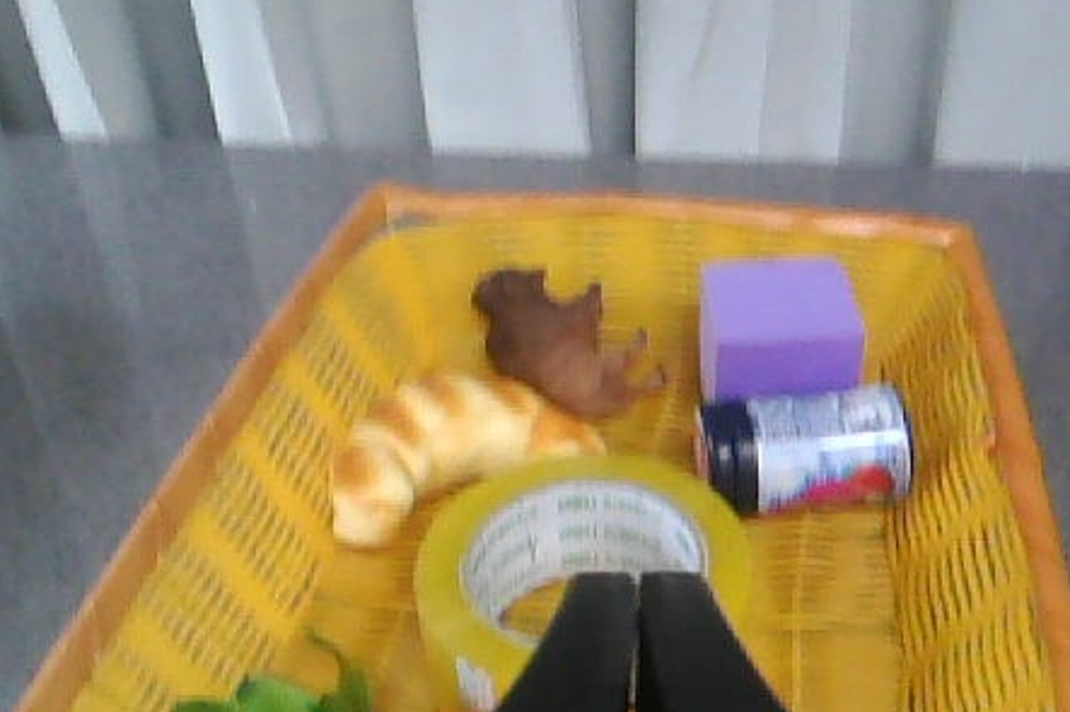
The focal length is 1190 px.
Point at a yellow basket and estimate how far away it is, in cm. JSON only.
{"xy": [914, 628], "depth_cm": 41.1}
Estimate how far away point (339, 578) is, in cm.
43.4
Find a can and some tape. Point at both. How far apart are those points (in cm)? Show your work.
Can: at (778, 452), depth: about 44.3 cm
Tape: at (549, 520), depth: about 42.0 cm
Difference across the image: about 8.7 cm
Depth difference = 44.3 - 42.0 = 2.3 cm
Total distance = sqrt(difference across the image^2 + depth difference^2) = sqrt(8.7^2 + 2.3^2) = 9.0 cm
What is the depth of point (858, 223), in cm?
53.9
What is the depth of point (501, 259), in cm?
54.7
